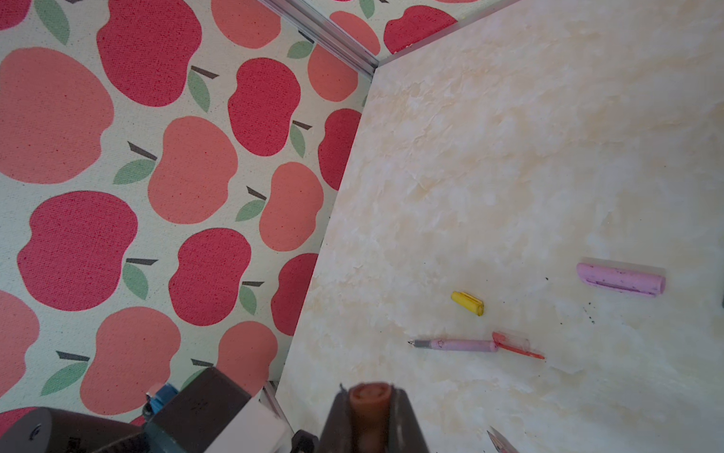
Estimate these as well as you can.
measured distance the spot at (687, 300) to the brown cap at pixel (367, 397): 27 cm
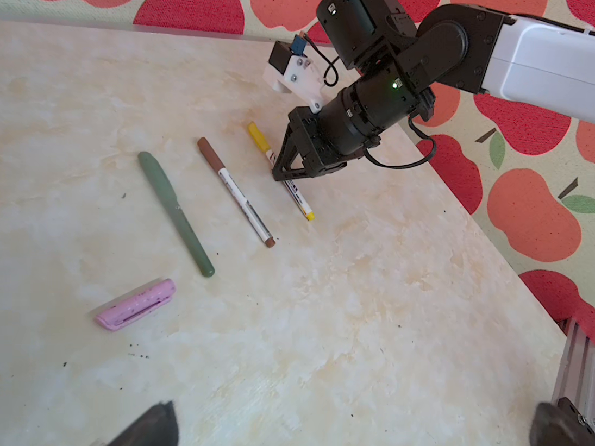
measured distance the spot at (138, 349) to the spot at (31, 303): 8 cm
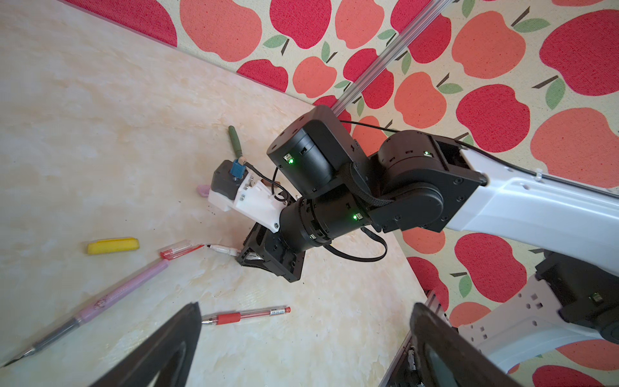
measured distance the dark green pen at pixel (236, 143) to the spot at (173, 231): 20 cm
